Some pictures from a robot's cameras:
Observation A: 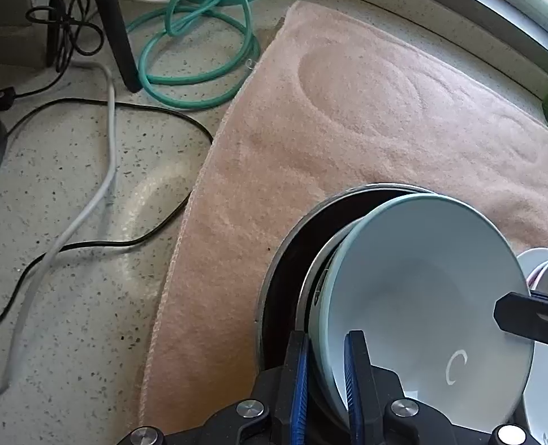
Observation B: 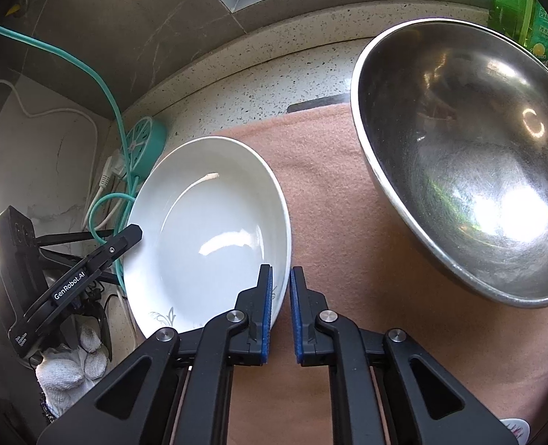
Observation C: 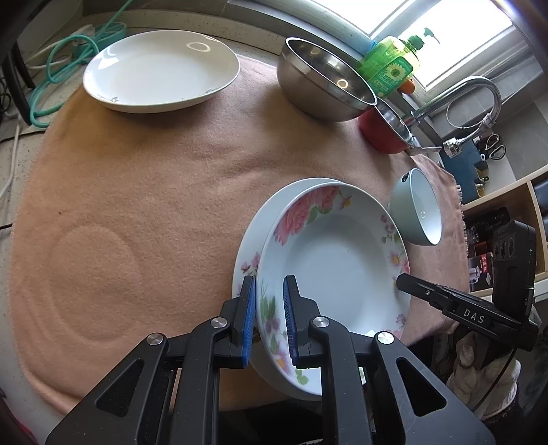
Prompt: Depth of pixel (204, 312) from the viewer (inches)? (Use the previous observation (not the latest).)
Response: The camera is 6.2 inches from pixel (204, 312).

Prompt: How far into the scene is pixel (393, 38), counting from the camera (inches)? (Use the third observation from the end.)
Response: Roughly 12.6 inches from the viewpoint.

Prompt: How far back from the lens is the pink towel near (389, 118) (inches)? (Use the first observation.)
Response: 10.4 inches from the camera.

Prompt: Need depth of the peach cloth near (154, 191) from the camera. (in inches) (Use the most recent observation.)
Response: The depth is 5.4 inches.

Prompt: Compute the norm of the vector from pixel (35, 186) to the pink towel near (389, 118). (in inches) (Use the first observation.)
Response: They're about 11.2 inches apart.

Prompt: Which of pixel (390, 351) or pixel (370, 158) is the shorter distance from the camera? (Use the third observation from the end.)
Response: pixel (390, 351)

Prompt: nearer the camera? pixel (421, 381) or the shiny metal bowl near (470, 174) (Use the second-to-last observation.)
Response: Pixel (421, 381) is closest.

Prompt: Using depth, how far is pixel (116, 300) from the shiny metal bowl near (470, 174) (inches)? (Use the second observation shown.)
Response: I get 18.0 inches.

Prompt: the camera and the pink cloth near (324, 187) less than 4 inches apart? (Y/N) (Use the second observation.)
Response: N.

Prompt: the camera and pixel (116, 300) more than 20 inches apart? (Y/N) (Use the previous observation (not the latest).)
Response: N.

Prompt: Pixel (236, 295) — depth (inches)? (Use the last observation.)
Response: The depth is 4.5 inches.

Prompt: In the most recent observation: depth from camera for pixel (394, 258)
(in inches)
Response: Looks like 7.1 inches.

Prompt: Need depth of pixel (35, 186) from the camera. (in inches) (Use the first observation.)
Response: 8.6 inches or so.

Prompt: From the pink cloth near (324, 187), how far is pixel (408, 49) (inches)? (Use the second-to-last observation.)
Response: That's roughly 4.1 inches.

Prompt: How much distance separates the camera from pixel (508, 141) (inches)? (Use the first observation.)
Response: Looks like 11.6 inches.

